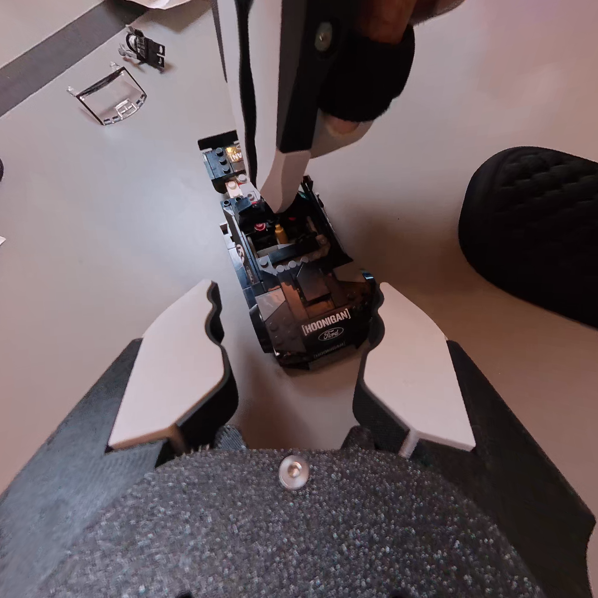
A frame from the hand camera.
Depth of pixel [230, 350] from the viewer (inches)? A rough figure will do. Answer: 6 inches
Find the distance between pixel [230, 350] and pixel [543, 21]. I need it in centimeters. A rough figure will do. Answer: 48 centimeters
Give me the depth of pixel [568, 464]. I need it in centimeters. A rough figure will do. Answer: 15 centimeters
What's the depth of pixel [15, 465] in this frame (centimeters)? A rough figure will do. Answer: 14 centimeters
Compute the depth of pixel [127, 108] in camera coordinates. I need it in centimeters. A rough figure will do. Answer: 22 centimeters
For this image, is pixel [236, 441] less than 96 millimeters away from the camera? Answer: yep
